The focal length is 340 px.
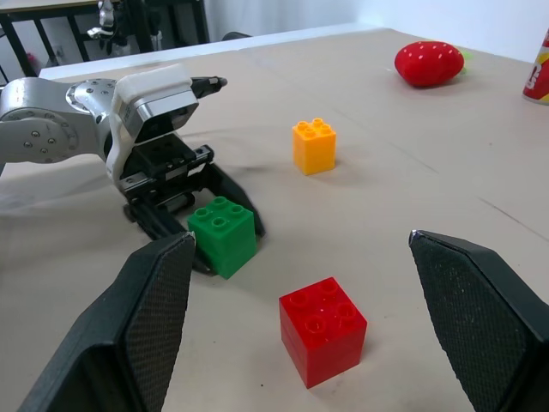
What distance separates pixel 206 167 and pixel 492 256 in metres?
0.222

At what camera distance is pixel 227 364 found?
0.173m

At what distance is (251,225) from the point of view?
8.66 inches

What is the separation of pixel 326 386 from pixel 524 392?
11.7 cm

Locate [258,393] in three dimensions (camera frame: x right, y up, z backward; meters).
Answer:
(-0.005, -0.090, -0.161)

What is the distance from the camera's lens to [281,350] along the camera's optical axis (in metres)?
0.179

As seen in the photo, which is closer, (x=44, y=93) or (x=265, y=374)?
(x=265, y=374)

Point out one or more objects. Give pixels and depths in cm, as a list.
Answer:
- red cube (322, 330): 14.8 cm

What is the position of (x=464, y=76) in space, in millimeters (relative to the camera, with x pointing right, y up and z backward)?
(296, 195, -506)

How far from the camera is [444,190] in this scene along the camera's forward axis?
28.4 centimetres

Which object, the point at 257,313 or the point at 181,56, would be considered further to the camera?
the point at 181,56

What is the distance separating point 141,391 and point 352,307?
0.112 m

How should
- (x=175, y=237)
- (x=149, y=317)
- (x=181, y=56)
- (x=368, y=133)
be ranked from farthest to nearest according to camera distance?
(x=181, y=56), (x=368, y=133), (x=175, y=237), (x=149, y=317)

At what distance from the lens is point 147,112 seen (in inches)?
7.68

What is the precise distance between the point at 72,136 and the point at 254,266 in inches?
6.91

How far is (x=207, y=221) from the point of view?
0.214m

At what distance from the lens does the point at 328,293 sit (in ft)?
0.527

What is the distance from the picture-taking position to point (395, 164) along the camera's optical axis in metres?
0.321
